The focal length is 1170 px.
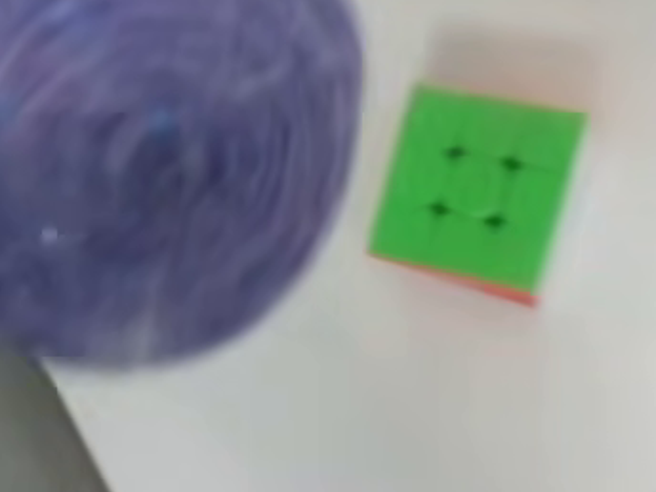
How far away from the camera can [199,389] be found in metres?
0.422

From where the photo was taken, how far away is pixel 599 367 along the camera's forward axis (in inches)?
15.10

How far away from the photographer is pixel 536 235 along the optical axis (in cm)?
33.7

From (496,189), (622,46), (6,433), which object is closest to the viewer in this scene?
(496,189)

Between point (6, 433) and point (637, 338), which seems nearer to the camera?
point (637, 338)

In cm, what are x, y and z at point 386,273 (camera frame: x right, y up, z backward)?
(2.0, -1.0, -40.6)

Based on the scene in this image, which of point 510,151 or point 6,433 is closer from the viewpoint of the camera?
point 510,151

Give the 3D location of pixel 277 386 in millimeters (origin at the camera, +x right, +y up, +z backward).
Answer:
(-18, -50, -413)

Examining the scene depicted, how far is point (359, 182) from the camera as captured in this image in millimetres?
410

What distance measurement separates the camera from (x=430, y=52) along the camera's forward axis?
16.00 inches

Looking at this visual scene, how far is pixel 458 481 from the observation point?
0.393 meters

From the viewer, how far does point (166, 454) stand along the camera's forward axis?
1.386ft

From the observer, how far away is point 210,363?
0.421 meters

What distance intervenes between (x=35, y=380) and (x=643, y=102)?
347 millimetres

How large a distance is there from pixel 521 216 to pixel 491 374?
74mm

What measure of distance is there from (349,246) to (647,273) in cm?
9.8

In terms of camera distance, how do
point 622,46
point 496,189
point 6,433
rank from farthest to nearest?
point 6,433 → point 622,46 → point 496,189

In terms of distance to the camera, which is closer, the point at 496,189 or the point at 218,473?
the point at 496,189

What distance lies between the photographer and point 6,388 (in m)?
0.606

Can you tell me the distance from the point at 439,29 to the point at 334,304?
0.099 metres

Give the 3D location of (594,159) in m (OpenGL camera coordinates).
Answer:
(0.085, 0.027, -0.389)

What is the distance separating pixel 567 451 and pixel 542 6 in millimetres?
145
